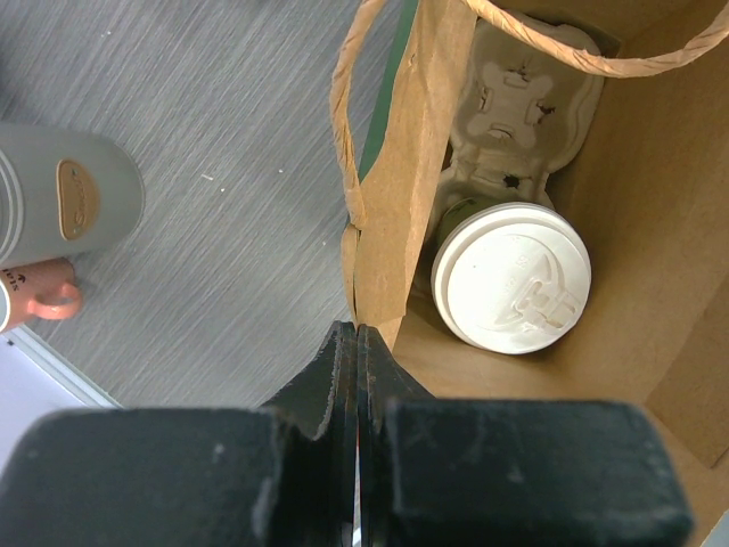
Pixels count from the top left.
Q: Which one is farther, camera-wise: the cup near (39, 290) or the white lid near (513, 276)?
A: cup
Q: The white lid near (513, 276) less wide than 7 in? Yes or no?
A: yes
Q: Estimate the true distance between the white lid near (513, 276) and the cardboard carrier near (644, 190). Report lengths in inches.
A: 3.0
